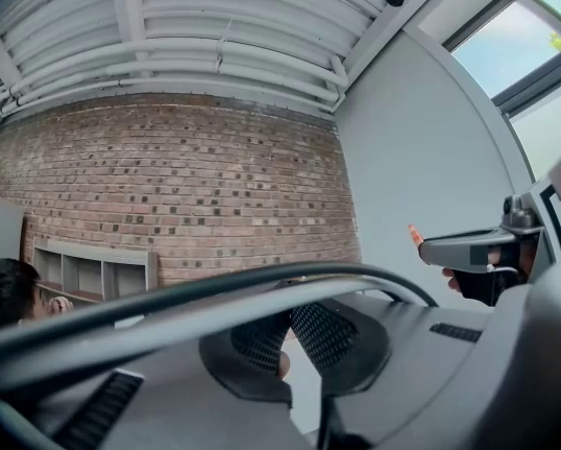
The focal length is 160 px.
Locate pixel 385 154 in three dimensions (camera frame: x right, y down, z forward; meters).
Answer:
(0.790, -0.520, 0.969)

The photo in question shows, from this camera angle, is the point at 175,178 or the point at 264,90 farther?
the point at 264,90

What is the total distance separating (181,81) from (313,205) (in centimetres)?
138.5

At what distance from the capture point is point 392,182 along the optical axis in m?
0.942

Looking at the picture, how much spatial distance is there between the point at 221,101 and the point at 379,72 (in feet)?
4.640

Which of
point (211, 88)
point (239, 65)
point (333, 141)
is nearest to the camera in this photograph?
point (239, 65)

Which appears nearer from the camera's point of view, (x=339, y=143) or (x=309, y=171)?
(x=309, y=171)

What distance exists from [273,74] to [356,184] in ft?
3.598

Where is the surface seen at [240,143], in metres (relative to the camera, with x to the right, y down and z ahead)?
(-0.290, -0.569, 1.008)

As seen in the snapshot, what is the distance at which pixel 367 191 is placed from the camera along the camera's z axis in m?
1.134

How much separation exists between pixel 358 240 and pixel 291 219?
59.8 centimetres

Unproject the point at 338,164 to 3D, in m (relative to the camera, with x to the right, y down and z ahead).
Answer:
(0.513, -0.531, 1.273)

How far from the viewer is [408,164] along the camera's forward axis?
0.825 meters

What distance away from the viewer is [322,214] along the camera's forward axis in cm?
112.1

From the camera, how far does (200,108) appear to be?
94.9 centimetres

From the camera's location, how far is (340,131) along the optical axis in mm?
1343

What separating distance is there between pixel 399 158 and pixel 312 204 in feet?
2.366

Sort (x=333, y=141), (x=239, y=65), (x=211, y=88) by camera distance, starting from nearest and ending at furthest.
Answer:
(x=239, y=65)
(x=211, y=88)
(x=333, y=141)

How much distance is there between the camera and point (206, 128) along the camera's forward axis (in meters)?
0.942

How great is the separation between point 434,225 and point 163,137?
71.52 inches

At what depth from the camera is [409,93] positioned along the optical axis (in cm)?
69.9

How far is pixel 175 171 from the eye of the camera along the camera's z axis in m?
0.838

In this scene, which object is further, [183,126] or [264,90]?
[264,90]
